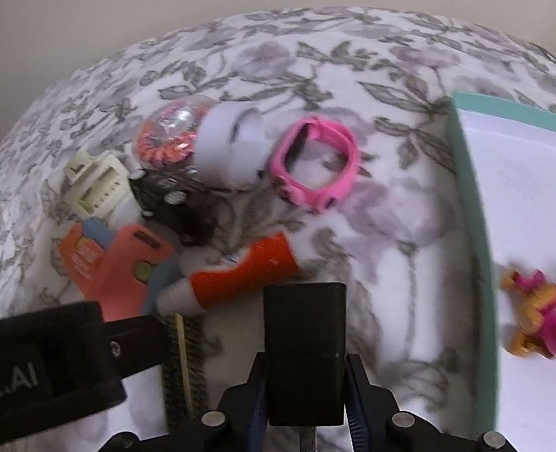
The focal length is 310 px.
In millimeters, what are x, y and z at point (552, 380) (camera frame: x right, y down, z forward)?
(134, 68, 88)

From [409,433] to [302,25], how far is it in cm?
39.8

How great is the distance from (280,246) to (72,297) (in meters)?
0.16

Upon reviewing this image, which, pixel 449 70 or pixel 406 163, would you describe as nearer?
pixel 406 163

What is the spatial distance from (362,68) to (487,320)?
22.6cm

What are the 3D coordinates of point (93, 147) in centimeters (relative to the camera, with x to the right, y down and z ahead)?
(-19.8, -9.2, 28.0)

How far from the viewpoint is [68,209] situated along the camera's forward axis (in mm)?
235

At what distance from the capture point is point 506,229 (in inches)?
5.37

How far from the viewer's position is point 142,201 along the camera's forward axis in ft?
0.62

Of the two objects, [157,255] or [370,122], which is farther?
[370,122]

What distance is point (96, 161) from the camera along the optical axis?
7.62 inches

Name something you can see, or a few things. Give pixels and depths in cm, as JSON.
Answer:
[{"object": "black block", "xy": [304, 354], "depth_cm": 8.9}, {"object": "teal tray", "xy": [476, 239], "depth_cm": 12.4}]

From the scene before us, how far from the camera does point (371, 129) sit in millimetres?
196

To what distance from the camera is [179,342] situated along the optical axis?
13.0 cm

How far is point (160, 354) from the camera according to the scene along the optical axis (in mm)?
102

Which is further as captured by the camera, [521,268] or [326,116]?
[326,116]

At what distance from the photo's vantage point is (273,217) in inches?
6.83

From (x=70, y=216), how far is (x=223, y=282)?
190 mm
